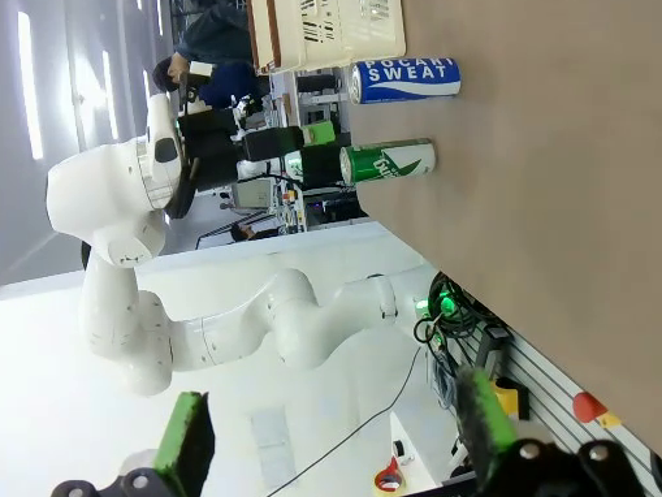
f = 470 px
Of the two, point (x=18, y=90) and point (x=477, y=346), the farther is point (x=18, y=90).
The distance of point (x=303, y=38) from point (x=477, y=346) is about 65.1 centimeters.
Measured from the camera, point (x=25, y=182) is 254.3 centimeters away.
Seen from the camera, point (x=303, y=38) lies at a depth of 63.7 centimeters.
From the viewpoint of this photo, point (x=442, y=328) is 93.8 centimeters away.
